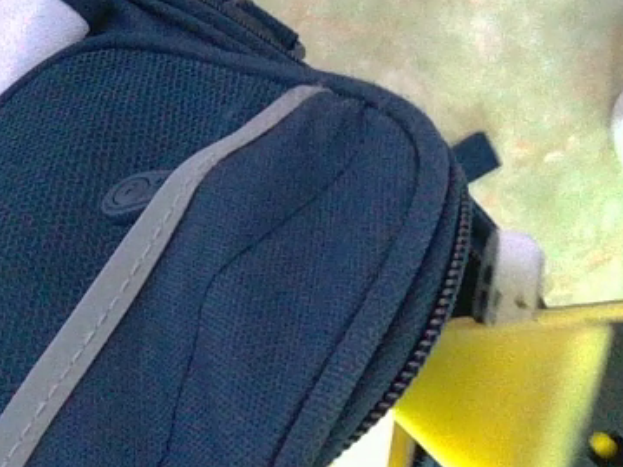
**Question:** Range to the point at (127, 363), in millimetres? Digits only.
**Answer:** 116

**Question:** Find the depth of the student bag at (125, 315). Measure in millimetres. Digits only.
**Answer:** 120

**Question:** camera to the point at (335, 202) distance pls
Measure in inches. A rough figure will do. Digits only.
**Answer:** 4

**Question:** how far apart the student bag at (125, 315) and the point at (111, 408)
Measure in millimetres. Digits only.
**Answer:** 17

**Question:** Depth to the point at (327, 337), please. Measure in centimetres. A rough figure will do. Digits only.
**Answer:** 9

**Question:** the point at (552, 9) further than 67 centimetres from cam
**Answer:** No

